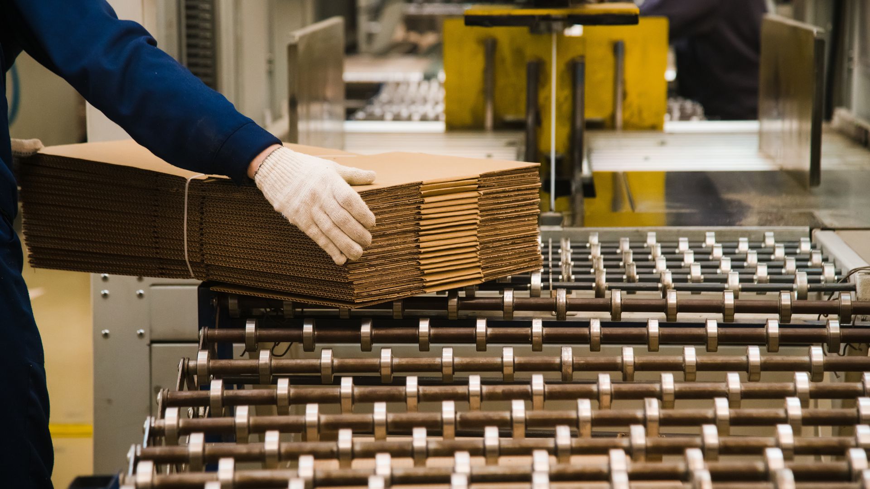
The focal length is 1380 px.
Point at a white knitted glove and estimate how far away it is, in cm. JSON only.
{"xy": [319, 200], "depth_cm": 179.2}
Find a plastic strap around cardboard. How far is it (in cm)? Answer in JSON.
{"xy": [185, 220], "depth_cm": 193.3}
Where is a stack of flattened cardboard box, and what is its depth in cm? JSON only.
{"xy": [260, 242], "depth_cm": 189.1}
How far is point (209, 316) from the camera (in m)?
1.949
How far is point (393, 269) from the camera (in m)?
1.877
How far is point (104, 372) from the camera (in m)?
2.676
